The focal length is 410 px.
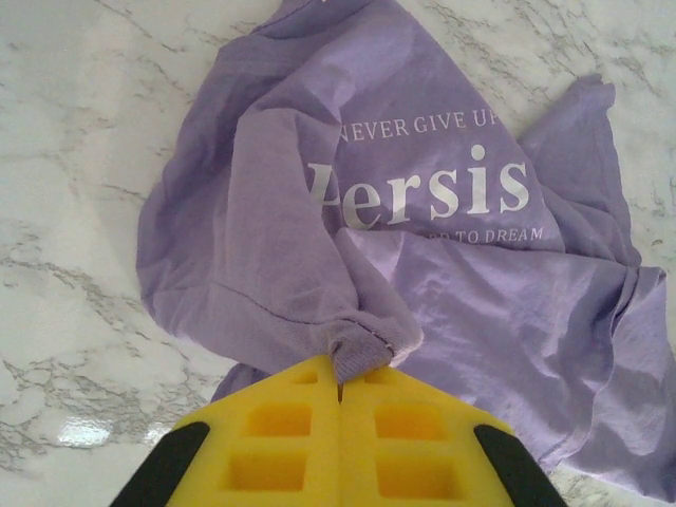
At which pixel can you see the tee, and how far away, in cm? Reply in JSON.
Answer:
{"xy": [423, 243], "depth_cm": 28.0}

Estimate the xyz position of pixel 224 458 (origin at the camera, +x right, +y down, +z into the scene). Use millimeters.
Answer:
(-16, 29, 58)

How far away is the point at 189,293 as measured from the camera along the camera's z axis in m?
0.215

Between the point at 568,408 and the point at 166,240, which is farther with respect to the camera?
the point at 568,408

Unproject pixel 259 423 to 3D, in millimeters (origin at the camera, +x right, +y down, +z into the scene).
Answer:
(-14, 30, 72)

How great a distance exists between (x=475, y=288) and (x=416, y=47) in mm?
169

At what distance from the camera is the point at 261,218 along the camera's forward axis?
170 mm

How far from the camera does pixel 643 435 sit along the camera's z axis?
0.366 meters

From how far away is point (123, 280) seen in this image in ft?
0.781

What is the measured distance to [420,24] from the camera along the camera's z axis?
27.4 cm

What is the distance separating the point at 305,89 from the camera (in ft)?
0.786

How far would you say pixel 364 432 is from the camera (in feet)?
0.208

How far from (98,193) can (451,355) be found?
0.247 metres

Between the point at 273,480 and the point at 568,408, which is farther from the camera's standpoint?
the point at 568,408

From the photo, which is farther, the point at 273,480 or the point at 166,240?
the point at 166,240

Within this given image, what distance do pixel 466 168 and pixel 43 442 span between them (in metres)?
0.304

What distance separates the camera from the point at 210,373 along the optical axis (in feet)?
0.841

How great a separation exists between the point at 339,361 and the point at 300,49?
8.98 inches
